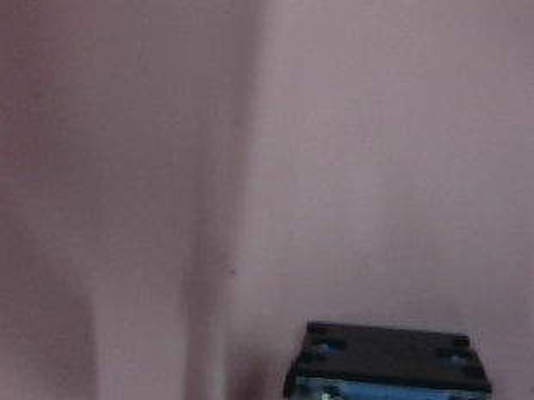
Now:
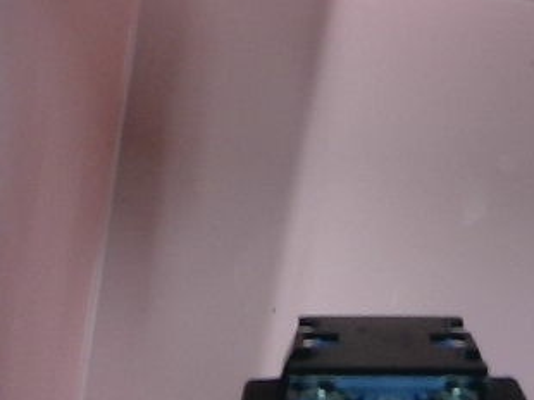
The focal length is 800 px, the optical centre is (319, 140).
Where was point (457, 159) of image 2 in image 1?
[525, 4]
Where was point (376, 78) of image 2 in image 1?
out of view
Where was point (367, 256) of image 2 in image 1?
[383, 172]
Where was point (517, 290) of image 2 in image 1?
out of view
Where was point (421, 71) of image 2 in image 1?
out of view
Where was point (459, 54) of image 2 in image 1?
out of view
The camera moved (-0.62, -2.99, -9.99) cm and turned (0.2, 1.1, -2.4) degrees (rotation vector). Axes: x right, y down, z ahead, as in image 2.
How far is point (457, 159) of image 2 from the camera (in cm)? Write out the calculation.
Same point in image 1: (525, 4)
Lens distortion: small
Corrected for the turn = (525, 4) rotated by (-0.2, -1.1, 2.4) degrees = (514, 16)
Disparity in y = 16 − 159 = -143 px
Pixels from centre = 16 − 140 = -124 px
Depth = (focal length × move down − pixels from centre × move ahead) ÷ disparity = (800 × (-2.99) − (-124) × (-9.99)) ÷ (-143) = (-2392 − 1238.76) ÷ (-143) = -3630.76 ÷ (-143) = 25.4 cm
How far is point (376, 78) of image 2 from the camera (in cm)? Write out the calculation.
Same point in image 1: out of view, so can't triangulate
Depth by eye ≈ 25.1 cm
